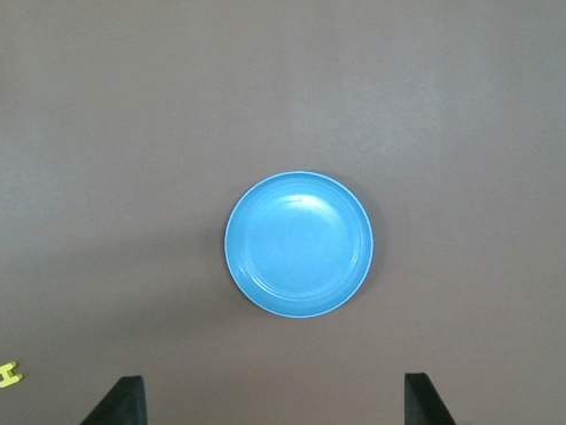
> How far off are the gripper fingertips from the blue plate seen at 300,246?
0.446 m
